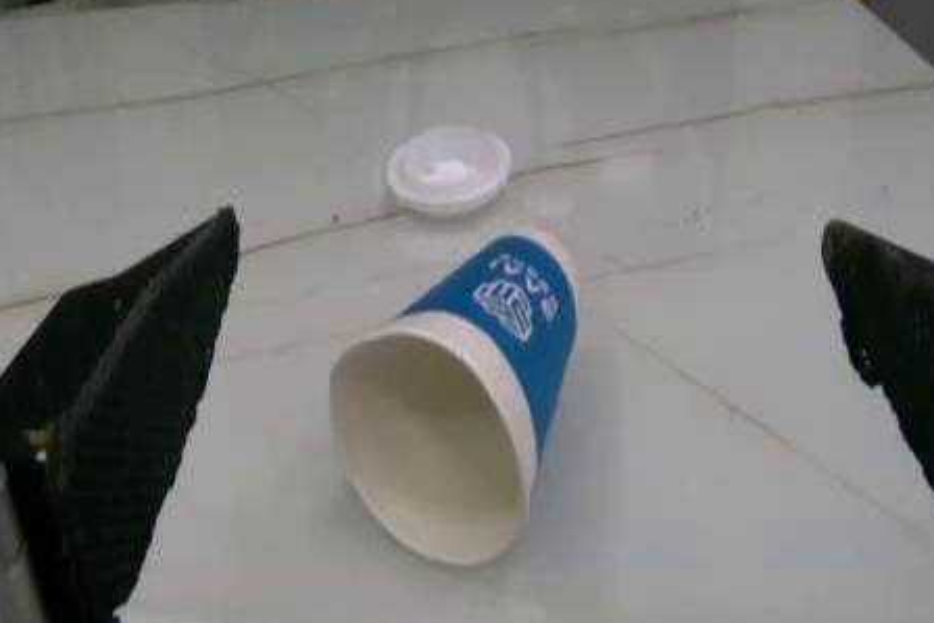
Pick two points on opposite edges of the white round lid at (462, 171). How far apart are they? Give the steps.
Real span ~ 9.4 cm
Opposite edges: (386, 171), (509, 171)
Span in pixels = 509 - 386 = 123 px
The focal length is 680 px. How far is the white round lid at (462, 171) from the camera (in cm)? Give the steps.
Distance from the camera = focal length * real span / span in pixels = 680 * 9.4 / 123 = 52.0 cm
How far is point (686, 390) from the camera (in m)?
0.339
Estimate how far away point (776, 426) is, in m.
0.316
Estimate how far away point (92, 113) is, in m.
0.708
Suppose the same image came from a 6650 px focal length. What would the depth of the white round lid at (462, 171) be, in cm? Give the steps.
Distance from the camera = focal length * real span / span in pixels = 6650 * 9.4 / 123 = 508.2 cm
